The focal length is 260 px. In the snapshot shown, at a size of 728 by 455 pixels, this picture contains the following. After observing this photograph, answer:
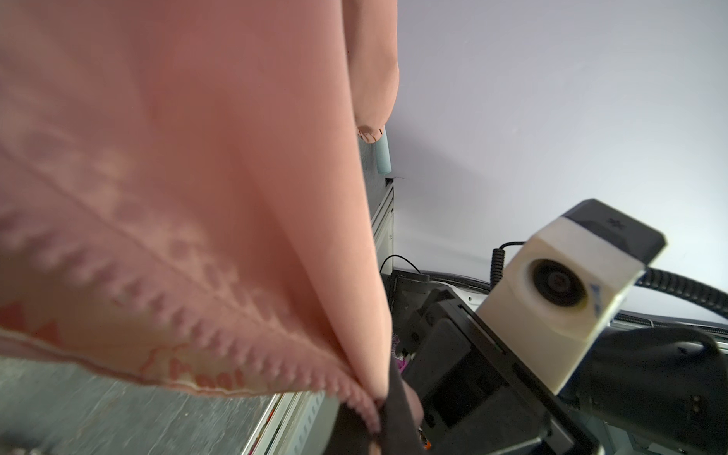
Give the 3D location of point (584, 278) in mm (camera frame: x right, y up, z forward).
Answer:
(76, -16, 89)

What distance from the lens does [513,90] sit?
48.9cm

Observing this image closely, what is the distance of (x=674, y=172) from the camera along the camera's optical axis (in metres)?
0.488

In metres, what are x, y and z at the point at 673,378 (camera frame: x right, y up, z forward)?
(0.168, -0.077, 0.140)

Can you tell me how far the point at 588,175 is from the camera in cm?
53.4

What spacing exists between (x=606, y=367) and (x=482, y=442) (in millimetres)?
113

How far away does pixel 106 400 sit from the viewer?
0.127 metres

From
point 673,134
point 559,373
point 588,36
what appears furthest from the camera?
point 673,134

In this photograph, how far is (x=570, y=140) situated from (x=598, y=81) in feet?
0.327

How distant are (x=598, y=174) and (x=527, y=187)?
0.420 feet

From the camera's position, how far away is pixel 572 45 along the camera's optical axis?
17.03 inches

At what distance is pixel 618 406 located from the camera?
0.497ft

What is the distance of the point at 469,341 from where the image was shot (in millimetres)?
138

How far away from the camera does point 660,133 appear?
464 mm

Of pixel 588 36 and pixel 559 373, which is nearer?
pixel 559 373

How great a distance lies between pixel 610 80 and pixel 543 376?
21.90 inches

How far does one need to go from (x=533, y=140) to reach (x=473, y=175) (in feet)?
0.421

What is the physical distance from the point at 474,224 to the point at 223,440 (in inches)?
24.55

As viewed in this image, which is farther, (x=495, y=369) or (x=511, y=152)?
(x=511, y=152)

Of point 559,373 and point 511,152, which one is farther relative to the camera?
point 511,152

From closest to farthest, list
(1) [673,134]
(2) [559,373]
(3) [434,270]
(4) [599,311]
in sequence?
(4) [599,311], (2) [559,373], (1) [673,134], (3) [434,270]

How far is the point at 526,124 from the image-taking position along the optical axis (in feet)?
1.685

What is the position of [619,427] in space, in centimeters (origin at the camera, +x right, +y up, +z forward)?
(14.9, -10.9, 15.1)
